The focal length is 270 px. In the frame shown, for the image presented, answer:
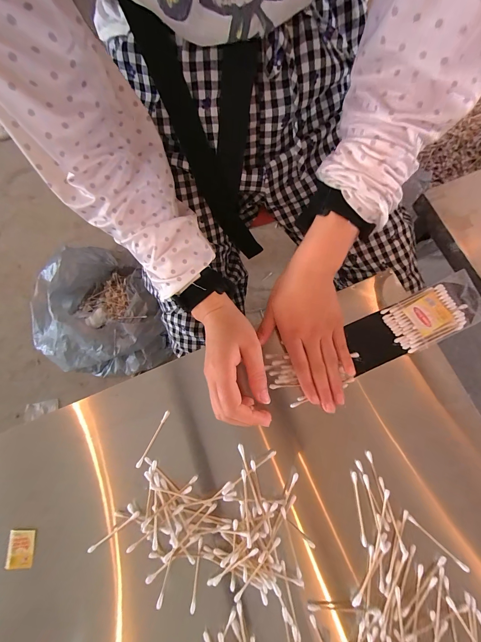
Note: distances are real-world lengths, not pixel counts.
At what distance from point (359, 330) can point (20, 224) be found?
1.26m

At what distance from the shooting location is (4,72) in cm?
19.1

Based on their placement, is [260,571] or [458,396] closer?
[260,571]

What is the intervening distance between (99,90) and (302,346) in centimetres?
30.7

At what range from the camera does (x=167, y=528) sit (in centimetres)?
29.1

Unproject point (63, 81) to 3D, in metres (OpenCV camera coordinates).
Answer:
(-0.134, -0.182, 0.205)

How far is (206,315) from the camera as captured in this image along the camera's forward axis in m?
0.31

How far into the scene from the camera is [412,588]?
0.912ft

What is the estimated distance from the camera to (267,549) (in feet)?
0.93

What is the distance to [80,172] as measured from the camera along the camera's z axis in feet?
0.85

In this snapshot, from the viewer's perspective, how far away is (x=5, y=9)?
0.534 ft

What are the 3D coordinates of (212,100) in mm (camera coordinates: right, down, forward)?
(-29, -229, 281)

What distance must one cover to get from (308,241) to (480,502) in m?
1.65

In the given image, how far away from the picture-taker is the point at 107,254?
0.90 m

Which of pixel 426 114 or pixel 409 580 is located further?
pixel 409 580

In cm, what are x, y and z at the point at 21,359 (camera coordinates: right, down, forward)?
(-77.0, 13.6, 95.0)

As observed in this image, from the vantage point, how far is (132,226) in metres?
0.28

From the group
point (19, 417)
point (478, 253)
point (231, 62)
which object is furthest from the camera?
point (19, 417)

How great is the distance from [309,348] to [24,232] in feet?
4.01

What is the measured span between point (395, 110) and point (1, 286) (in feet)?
3.98

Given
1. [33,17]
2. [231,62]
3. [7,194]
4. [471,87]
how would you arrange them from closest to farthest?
[33,17], [471,87], [231,62], [7,194]

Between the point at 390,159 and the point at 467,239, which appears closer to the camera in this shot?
the point at 390,159

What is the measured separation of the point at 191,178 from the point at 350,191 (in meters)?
0.20
